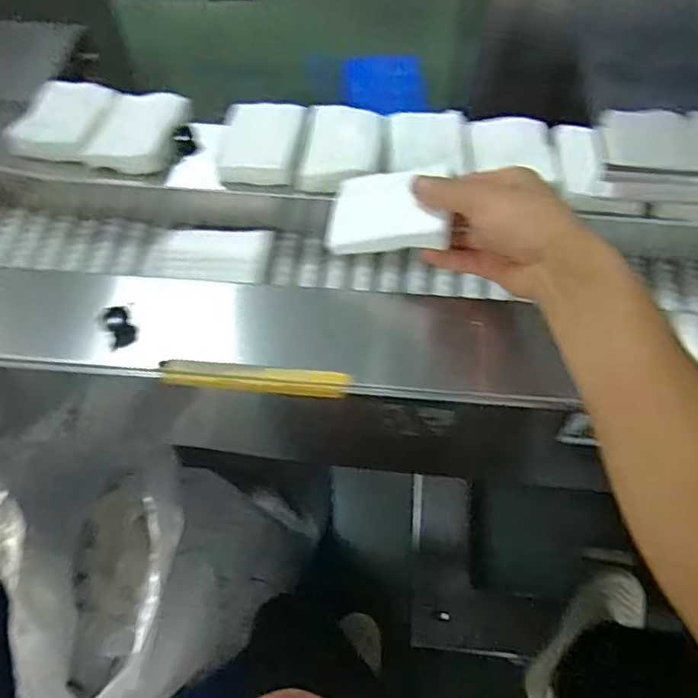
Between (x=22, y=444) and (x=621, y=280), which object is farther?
(x=22, y=444)

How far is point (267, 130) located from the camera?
59.0cm

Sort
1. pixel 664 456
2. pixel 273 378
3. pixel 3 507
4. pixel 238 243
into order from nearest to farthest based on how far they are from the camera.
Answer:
pixel 664 456 < pixel 273 378 < pixel 238 243 < pixel 3 507

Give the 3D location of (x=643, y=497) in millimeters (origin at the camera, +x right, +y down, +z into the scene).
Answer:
(169, 85, 344)

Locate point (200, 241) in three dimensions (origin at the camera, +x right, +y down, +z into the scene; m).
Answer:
(-0.150, -0.109, 0.606)

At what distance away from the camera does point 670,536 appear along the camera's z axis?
1.083ft

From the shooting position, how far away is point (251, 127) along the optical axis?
59.5 centimetres

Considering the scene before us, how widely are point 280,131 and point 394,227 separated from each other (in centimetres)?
19.1

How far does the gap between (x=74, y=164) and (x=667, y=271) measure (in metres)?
0.60

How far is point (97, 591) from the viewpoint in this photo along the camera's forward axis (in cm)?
92.8

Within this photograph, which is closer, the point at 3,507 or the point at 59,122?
the point at 59,122

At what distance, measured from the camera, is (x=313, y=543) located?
934mm

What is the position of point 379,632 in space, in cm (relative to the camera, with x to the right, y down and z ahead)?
(6.0, 54.6, 115.9)

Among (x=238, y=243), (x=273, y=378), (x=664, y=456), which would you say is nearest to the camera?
(x=664, y=456)

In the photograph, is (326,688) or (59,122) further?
(326,688)

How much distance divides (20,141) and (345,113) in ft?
1.05

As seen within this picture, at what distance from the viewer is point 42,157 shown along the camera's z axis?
58.9cm

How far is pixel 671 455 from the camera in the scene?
32.9 centimetres

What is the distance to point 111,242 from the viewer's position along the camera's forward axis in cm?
62.9

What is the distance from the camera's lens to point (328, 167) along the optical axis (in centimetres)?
56.4

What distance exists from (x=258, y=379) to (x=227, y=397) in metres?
0.27

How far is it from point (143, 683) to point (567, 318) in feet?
1.54

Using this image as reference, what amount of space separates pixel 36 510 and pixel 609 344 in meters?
0.80
